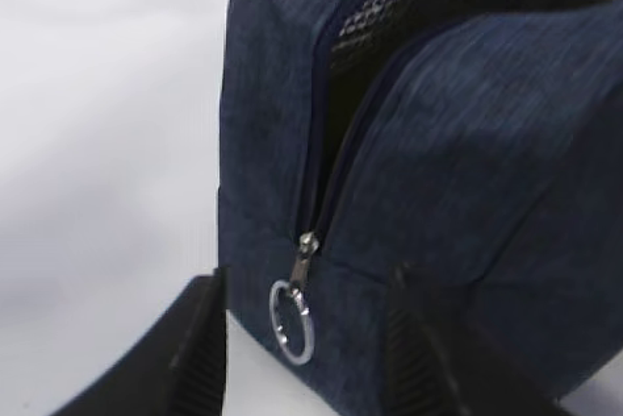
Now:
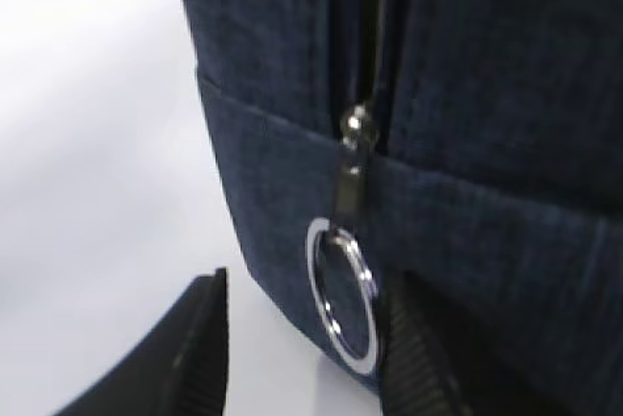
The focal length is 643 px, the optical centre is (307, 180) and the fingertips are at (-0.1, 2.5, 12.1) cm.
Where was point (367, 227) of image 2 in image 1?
[307, 288]
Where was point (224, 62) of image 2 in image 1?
[238, 196]
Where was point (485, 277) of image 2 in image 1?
[362, 318]
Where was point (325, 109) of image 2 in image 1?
[293, 230]
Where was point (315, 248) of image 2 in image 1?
[275, 295]
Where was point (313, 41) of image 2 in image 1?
[292, 199]
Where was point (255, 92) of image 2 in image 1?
[255, 214]
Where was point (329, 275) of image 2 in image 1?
[281, 310]
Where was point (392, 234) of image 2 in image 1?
[319, 293]
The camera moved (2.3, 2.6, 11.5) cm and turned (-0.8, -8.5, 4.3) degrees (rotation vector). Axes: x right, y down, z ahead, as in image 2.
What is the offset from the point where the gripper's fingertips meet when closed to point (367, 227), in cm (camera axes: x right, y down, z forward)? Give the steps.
Match in image 1: (307, 288)
Lens distortion: small
Without the rotation = (307, 288) rotated by (0.8, 8.5, -4.3) degrees = (411, 276)
Parallax in y = 276 - 227 = 49 px
Pixels from centre = 276 - 180 = 96 px
Depth = (focal length × move down - pixels from centre × move ahead) / parallax = (643 × 2.6 - 96 × 11.5) / 49 = (1671.8 - 1104) / 49 = 567.8 / 49 = 11.6 cm
Right of the camera = (x - centre x) × depth / focal length = (367 - 307) × 11.6 / 643 = 1.1 cm
Down from the camera = (y - centre y) × depth / focal length = (227 - 180) × 11.6 / 643 = 0.8 cm
From the fingertips = (right, down, depth) - fingertips = (1.1, 0.8, 11.6) - (-0.1, 2.5, 12.1) = (1.2, -1.7, -0.5) cm
Between the fingers? maybe
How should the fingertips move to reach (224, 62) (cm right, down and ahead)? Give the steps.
Match in image 1: (238, 196)
Lens distortion: small
Without the rotation = (238, 196) rotated by (0.8, 8.5, -4.3) degrees = (335, 188)
Parallax in y = 188 - 62 = 126 px
Pixels from centre = 188 - 180 = 8 px
Depth = (focal length × move down - pixels from centre × move ahead) / parallax = (643 × 2.6 - 8 × 11.5) / 126 = (1671.8 - 92) / 126 = 1579.8 / 126 = 12.5 cm
Right of the camera = (x - centre x) × depth / focal length = (224 - 307) × 12.5 / 643 = -1.6 cm
Down from the camera = (y - centre y) × depth / focal length = (62 - 180) × 12.5 / 643 = -2.3 cm
From the fingertips = (right, down, depth) - fingertips = (-1.6, -2.3, 12.5) - (-0.1, 2.5, 12.1) = (-1.5, -4.8, 0.4) cm
Between the fingers? no
